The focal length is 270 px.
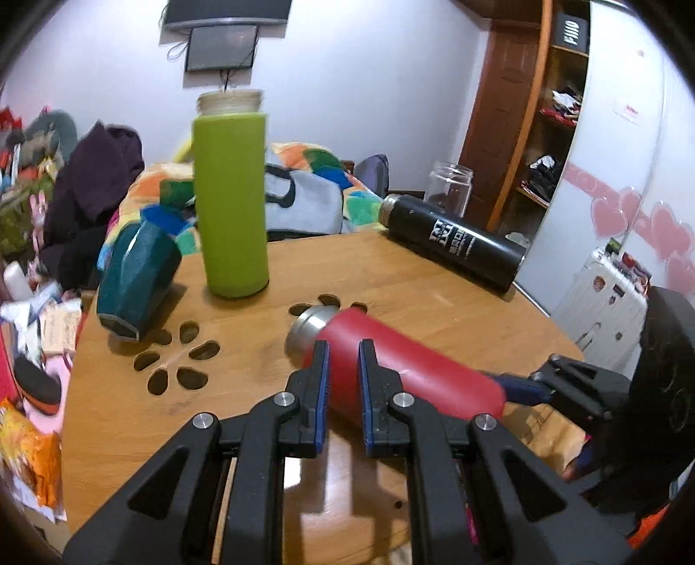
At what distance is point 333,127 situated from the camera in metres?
1.66

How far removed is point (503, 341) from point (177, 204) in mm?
770

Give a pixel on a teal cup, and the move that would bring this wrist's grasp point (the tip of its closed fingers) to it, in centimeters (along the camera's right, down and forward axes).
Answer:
[134,282], offset (-16.8, -3.4, 3.1)

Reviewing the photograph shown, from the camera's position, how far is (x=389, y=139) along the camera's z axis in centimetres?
190.3

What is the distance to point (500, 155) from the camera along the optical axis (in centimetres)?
186.2

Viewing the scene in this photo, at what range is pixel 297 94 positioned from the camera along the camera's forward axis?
139.2 centimetres

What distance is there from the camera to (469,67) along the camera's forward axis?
1.68 m

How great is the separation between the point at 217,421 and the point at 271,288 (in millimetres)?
200

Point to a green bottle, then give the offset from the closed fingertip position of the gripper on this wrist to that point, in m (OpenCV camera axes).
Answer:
(230,200), offset (-0.091, -0.098, 0.057)

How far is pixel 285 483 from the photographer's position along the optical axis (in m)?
0.12

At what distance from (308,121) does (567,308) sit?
70.63 inches

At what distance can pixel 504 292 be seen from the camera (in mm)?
313

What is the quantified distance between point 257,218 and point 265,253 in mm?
39

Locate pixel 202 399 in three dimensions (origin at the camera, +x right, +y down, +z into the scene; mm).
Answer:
(-100, 81, 151)

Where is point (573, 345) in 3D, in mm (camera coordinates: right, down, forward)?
(289, 82, 244)

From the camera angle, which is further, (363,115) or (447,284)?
(363,115)

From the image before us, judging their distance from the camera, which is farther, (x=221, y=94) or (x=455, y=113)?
(x=455, y=113)

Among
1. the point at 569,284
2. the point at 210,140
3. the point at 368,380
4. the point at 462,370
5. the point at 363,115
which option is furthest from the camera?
the point at 363,115

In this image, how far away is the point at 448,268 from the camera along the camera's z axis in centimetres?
33.9
